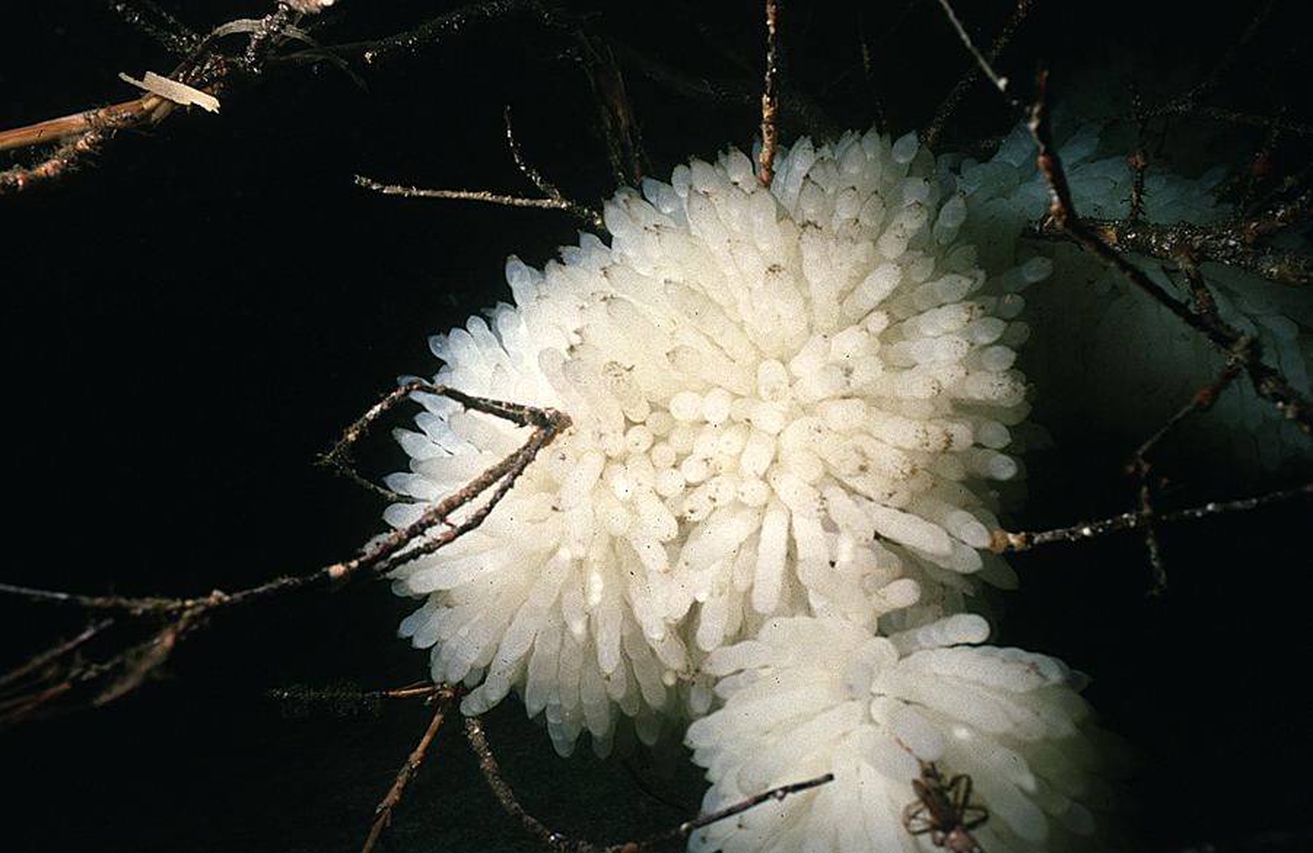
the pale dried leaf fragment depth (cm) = 30
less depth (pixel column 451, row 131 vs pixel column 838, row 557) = pixel column 838, row 557
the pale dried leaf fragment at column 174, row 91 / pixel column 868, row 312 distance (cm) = 27
